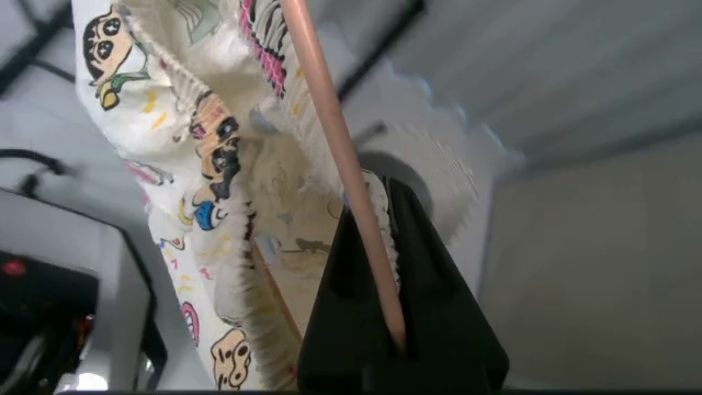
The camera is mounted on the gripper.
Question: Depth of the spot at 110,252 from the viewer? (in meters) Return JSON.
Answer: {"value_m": 0.684}

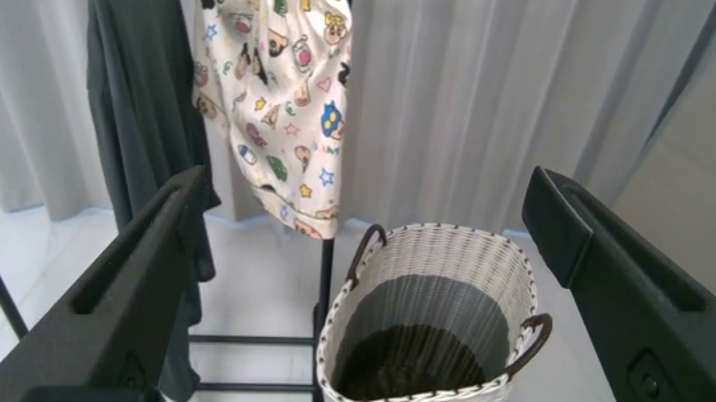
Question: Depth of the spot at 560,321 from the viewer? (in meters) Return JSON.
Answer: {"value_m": 1.415}

